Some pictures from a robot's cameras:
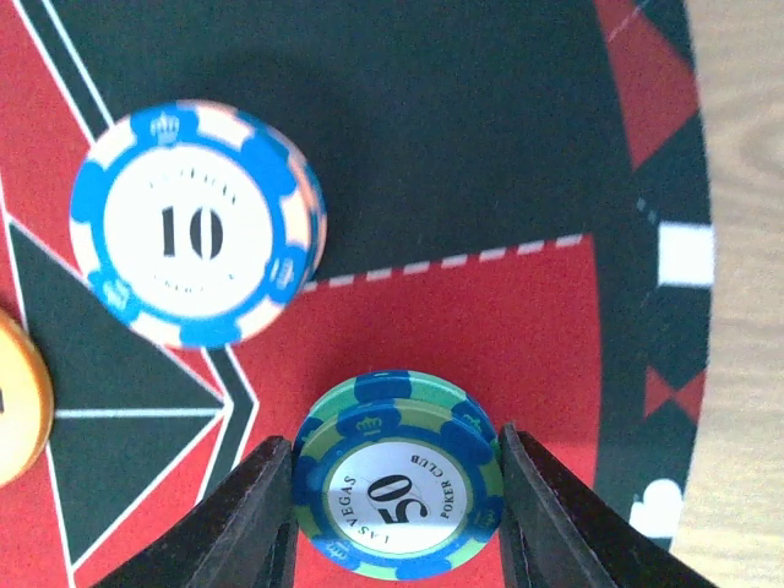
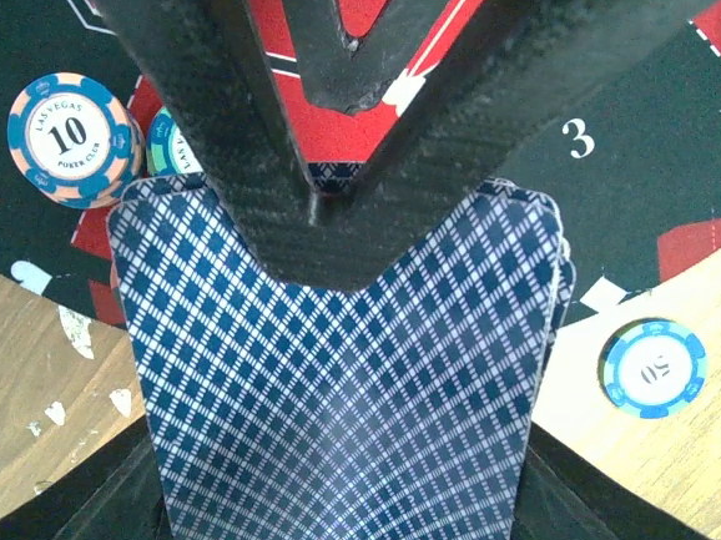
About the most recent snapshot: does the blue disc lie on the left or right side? right
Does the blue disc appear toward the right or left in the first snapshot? left
